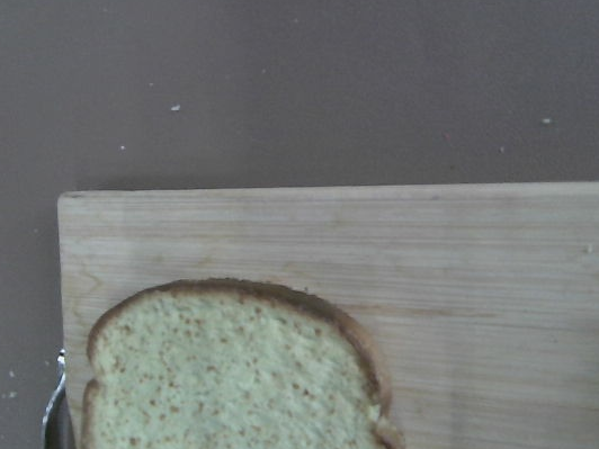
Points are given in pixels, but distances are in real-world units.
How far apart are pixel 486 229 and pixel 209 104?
0.366ft

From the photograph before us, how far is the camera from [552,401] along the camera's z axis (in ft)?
0.505

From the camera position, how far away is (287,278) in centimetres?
17.6

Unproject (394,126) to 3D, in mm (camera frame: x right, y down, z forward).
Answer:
(33, -34, 180)

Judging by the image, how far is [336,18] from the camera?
184 millimetres

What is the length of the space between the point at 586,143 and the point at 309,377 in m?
0.112

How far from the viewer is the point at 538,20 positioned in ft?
0.541

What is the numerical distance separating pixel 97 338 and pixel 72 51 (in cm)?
12.2

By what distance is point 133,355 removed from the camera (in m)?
0.175

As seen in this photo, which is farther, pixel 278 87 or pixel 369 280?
pixel 278 87

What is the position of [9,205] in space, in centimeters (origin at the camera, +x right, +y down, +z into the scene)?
(-13.2, -0.9, 23.4)

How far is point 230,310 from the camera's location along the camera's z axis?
6.42 inches

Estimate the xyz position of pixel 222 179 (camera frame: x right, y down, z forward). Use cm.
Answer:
(-3.0, -1.7, 20.1)

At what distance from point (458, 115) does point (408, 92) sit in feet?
0.061

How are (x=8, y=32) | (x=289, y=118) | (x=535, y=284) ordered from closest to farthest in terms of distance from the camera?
(x=535, y=284) → (x=289, y=118) → (x=8, y=32)

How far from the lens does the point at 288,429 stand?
6.28 inches

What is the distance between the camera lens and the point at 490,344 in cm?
15.8

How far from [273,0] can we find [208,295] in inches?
4.32

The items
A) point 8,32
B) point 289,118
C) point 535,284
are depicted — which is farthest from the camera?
point 8,32

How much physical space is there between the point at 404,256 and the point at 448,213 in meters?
0.019

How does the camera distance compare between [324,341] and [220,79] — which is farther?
[220,79]

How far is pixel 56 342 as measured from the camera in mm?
230

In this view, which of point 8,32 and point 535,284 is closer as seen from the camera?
point 535,284
